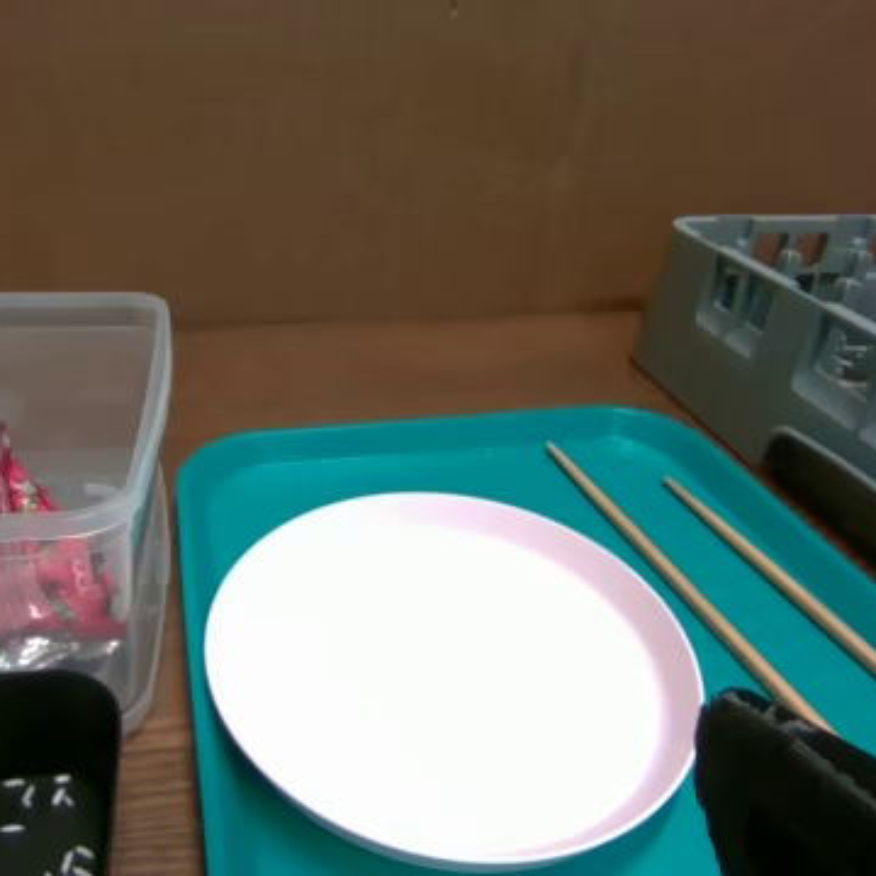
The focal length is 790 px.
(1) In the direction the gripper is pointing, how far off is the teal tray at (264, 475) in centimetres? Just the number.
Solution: 30.6
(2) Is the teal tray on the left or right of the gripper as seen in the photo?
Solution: left
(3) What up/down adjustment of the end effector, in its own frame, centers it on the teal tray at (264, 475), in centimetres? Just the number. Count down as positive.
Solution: 13.3
